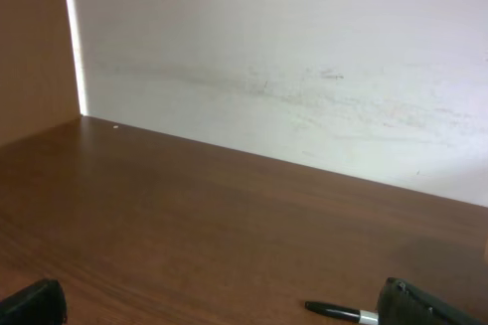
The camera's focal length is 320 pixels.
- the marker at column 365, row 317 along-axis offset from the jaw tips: 14.7 centimetres
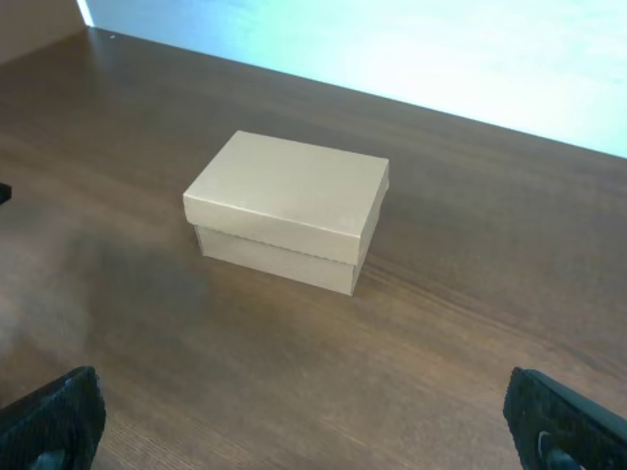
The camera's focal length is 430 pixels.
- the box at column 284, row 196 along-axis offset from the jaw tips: 35.6 centimetres
